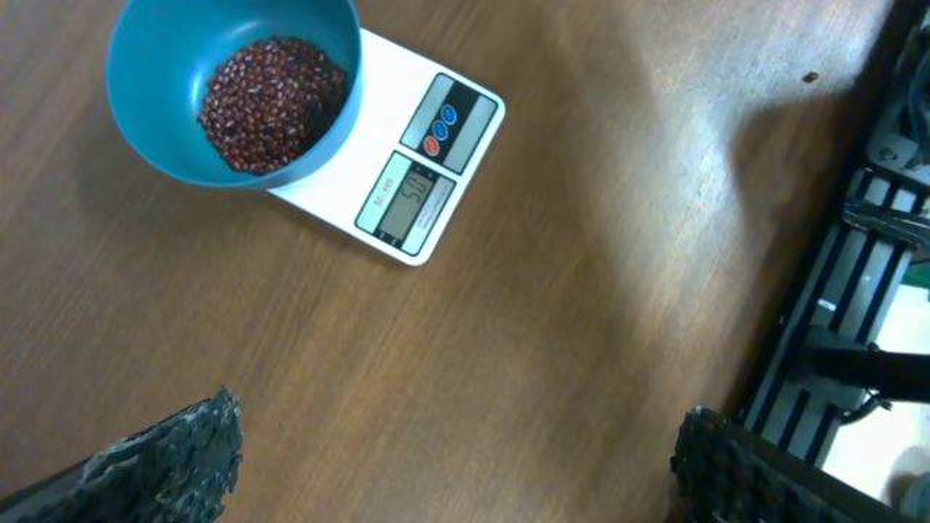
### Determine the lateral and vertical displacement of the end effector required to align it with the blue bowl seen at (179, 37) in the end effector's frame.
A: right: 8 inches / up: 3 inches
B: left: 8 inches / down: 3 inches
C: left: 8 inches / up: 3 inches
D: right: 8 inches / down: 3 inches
C

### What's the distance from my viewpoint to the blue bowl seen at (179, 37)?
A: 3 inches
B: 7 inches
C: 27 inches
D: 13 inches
D

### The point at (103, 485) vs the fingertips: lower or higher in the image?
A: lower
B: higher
A

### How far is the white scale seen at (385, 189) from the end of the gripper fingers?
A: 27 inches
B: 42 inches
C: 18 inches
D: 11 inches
D

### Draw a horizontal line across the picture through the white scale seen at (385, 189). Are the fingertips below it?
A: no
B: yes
B

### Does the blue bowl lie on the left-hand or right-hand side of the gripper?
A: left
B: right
A

